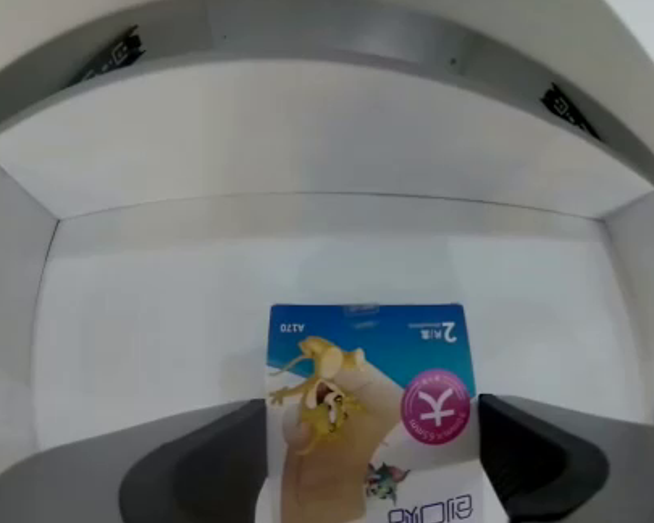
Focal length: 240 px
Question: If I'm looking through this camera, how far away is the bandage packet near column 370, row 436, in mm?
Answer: Roughly 66 mm.

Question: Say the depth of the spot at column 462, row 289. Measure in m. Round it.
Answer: 0.13 m or so.

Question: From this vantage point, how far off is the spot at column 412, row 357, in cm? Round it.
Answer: Its depth is about 8 cm.

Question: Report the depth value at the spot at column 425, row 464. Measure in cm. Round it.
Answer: Roughly 6 cm.

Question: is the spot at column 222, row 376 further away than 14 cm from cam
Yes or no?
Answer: No

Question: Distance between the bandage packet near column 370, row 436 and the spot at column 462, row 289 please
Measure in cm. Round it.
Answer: Around 10 cm, point to point.

